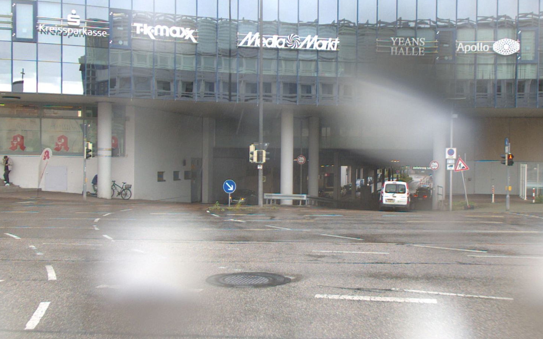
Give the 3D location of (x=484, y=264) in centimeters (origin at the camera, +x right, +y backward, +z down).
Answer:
(351, -977, 149)

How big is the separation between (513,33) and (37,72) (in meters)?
27.2

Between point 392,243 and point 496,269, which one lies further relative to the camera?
point 392,243

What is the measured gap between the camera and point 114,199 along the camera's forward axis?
36.3m

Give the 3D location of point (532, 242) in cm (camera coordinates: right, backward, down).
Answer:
(560, -1267, 150)

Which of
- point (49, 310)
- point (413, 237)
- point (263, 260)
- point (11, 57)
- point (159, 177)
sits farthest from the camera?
point (159, 177)

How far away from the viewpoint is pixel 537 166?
3820 cm

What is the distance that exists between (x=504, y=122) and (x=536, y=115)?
2.24 metres

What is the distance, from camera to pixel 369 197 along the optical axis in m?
74.4

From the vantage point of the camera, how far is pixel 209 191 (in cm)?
4867

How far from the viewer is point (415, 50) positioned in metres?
35.9

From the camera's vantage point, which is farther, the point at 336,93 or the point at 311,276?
the point at 336,93

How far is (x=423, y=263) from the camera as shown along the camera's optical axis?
10071 millimetres

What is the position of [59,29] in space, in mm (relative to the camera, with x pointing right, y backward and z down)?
(-11047, -31638, -6989)

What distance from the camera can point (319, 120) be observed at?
46579 mm

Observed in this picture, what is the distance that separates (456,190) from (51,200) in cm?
2803

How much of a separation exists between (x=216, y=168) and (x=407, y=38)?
2182 centimetres

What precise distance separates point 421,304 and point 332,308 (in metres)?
1.06

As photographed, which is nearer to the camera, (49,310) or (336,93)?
(49,310)

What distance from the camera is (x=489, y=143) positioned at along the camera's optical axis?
1701 inches

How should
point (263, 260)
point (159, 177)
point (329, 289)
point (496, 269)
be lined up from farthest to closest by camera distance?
point (159, 177) → point (263, 260) → point (496, 269) → point (329, 289)

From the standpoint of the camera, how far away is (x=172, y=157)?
143ft

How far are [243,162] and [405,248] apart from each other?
46.6 m
